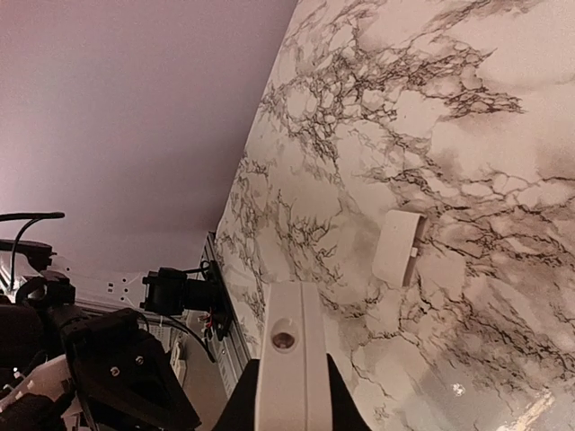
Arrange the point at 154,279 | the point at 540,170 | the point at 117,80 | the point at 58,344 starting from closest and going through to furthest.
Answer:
the point at 540,170 → the point at 58,344 → the point at 154,279 → the point at 117,80

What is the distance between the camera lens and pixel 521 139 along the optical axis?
145mm

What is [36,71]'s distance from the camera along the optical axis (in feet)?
1.581

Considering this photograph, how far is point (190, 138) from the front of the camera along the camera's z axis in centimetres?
66.3

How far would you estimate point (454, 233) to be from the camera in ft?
0.603

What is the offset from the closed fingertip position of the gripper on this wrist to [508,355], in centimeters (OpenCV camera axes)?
(12.6, 2.8, 3.4)

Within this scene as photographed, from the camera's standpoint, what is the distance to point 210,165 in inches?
27.61

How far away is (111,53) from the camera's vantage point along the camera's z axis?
1.757 feet

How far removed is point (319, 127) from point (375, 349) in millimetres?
267

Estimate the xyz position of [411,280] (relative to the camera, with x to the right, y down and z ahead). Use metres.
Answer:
(0.096, 0.049, 0.208)

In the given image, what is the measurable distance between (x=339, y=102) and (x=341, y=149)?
6.6 centimetres

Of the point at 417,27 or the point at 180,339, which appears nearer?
the point at 417,27

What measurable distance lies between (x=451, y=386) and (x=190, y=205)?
2.191 ft

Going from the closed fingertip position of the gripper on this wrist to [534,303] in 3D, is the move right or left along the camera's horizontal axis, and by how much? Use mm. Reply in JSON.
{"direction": "right", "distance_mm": 135}

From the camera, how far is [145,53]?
0.562 m

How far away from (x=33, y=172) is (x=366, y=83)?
28.23 inches

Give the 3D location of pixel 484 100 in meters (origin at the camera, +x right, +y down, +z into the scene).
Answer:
(0.141, -0.078, 0.173)

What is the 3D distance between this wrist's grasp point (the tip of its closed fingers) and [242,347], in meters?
0.398

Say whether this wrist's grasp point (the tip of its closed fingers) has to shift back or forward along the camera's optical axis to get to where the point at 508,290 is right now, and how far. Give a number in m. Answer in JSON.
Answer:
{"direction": "forward", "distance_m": 0.045}

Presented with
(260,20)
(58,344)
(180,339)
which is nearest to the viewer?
(58,344)

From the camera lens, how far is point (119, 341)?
0.610 feet

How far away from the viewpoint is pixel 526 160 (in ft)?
0.465

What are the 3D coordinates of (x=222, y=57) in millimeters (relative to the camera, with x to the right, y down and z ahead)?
(-129, -346, 619)

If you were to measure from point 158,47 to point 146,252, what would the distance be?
0.496 metres

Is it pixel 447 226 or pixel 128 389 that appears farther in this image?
pixel 447 226

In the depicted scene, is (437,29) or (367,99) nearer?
(437,29)

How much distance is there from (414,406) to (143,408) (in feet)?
0.581
